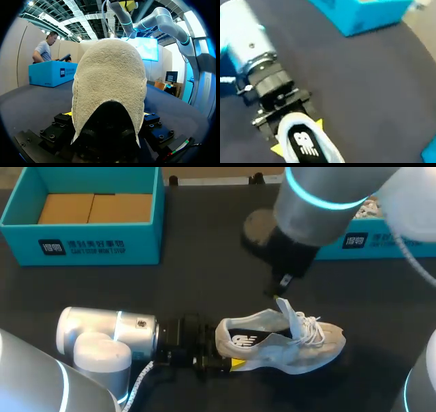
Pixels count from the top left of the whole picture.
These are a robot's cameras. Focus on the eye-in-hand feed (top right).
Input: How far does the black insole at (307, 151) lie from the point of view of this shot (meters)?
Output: Its depth is about 0.302 meters.
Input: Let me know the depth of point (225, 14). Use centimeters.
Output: 29.5 centimeters, roughly.
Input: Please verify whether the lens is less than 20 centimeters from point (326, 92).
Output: no
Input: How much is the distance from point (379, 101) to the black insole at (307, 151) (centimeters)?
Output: I get 23.9 centimeters.
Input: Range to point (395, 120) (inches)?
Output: It's roughly 16.4 inches from the lens.
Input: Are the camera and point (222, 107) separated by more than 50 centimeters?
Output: no
